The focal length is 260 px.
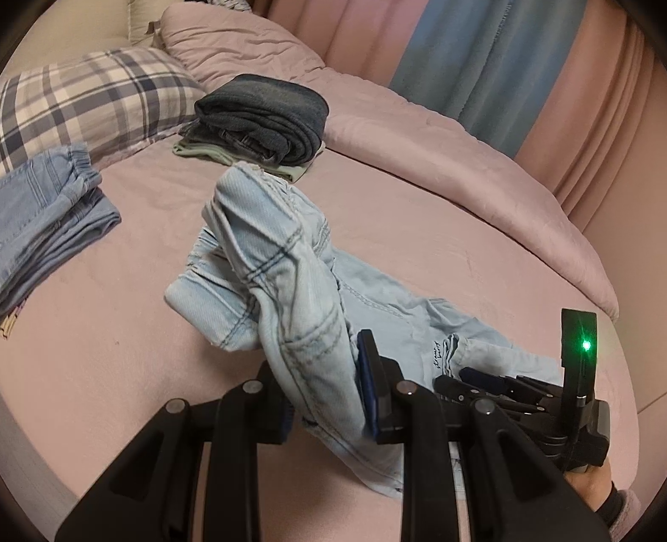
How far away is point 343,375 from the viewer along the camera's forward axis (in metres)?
0.078

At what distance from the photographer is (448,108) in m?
0.981

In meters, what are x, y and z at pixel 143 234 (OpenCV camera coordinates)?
(-0.205, -0.040, 0.224)

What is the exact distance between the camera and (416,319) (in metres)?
0.245

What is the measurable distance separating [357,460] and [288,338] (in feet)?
0.218

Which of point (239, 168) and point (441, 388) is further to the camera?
point (441, 388)

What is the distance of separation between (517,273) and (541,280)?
11.0 cm

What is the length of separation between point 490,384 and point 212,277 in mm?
245

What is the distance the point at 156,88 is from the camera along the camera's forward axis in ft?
0.992

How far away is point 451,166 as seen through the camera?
1.615 ft

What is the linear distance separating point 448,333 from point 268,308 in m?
0.222

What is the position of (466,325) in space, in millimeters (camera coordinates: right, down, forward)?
(142, 58, 247)

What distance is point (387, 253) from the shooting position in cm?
32.5

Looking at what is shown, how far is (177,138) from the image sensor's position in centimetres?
38.3

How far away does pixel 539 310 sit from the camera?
1.190 ft

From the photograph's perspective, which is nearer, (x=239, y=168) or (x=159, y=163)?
(x=239, y=168)
